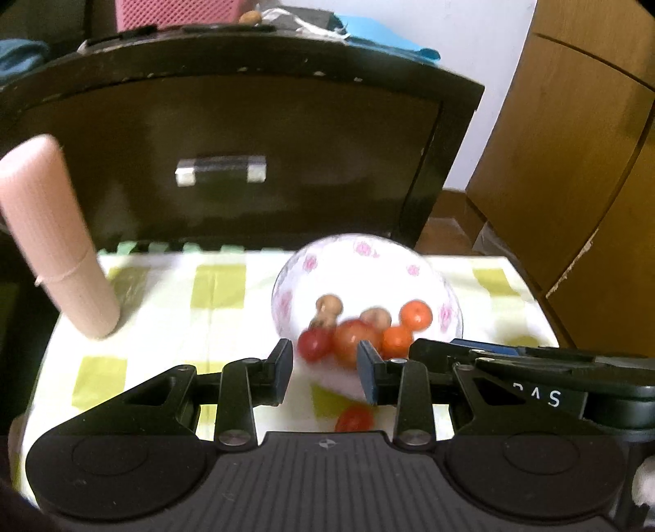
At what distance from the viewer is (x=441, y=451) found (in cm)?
5.6

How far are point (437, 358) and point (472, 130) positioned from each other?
0.863m

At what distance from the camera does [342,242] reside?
1.097 ft

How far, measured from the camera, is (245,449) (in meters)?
0.057

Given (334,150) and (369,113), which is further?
(334,150)

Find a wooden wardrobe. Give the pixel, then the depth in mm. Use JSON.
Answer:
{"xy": [572, 143], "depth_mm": 503}

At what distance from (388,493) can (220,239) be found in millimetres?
352

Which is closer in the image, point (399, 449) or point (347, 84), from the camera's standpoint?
point (399, 449)

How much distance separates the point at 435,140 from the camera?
12.59 inches

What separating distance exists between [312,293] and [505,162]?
0.773 m

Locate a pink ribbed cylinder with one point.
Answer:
[53,237]

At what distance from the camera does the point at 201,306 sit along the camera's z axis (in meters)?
0.288

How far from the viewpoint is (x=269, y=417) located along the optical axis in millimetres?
230

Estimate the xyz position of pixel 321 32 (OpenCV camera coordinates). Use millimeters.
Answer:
(-6, -308, 294)

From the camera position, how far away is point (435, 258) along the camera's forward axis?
0.380 metres

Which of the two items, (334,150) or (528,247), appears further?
(528,247)

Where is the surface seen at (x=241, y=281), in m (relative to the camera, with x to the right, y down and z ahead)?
(-0.090, 0.004, 0.315)

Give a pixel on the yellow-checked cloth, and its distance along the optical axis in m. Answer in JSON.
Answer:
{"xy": [171, 295], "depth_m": 0.289}

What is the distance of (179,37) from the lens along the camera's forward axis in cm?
17.8

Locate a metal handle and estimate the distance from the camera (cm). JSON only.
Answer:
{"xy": [221, 170], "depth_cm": 27.6}

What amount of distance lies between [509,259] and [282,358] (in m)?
0.856
